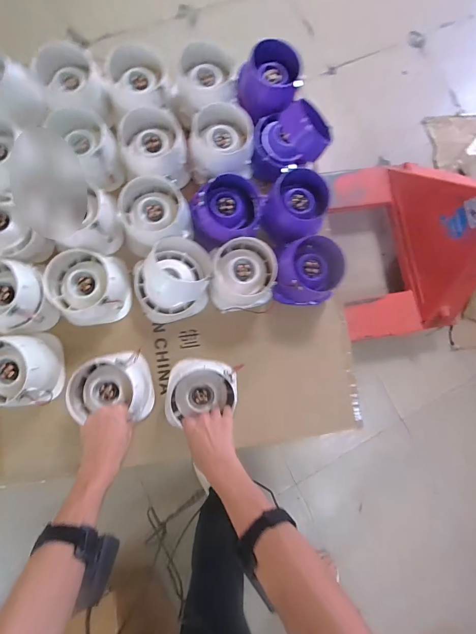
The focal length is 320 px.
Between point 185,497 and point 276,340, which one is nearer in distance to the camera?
point 276,340

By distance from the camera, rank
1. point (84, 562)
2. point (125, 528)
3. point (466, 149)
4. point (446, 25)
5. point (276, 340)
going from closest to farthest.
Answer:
point (84, 562) → point (276, 340) → point (125, 528) → point (466, 149) → point (446, 25)

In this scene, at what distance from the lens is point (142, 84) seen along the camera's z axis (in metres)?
0.654

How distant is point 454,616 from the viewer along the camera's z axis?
119.9 centimetres

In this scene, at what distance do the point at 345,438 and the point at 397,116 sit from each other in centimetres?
142.6

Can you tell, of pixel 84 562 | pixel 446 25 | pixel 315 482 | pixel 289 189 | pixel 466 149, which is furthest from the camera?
pixel 446 25

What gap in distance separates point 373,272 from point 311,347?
0.787 metres

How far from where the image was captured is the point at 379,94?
1421 millimetres

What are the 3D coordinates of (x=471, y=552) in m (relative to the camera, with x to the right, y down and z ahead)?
(0.915, 0.925, 1.256)

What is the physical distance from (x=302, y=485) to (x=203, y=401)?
2.747 feet

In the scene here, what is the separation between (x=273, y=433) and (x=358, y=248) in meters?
0.952

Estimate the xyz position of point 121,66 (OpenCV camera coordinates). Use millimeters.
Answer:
(-231, -498, 636)

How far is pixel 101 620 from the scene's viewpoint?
2.528 feet

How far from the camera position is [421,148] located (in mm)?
1441

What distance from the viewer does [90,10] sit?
135.3 centimetres

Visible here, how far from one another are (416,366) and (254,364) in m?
0.827

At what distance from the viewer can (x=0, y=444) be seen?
613 millimetres

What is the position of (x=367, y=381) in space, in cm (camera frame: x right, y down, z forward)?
(48.8, 24.3, 121.0)

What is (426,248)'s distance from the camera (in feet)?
3.761

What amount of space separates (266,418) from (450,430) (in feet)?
3.291

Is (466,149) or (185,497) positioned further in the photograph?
(466,149)

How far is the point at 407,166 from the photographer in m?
1.221

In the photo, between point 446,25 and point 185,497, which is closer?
point 185,497
